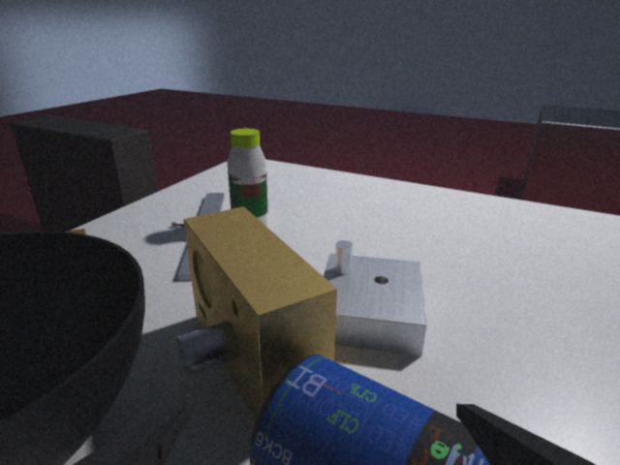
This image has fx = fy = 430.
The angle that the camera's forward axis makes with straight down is 64 deg.
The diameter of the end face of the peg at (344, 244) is 14 millimetres.
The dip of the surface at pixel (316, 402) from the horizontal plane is 16 deg.
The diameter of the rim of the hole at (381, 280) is 12 millimetres.
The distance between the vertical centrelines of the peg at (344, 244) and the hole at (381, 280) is 33 millimetres.
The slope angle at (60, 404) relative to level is 85 deg.
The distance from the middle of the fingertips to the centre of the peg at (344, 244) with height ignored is 203 millimetres.
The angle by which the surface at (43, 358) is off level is 48 deg.
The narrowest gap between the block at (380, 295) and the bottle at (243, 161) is 126 millimetres.
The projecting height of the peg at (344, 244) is 24 millimetres.
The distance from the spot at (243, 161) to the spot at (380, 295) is 213 millimetres.
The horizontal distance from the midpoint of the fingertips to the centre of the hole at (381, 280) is 194 millimetres.
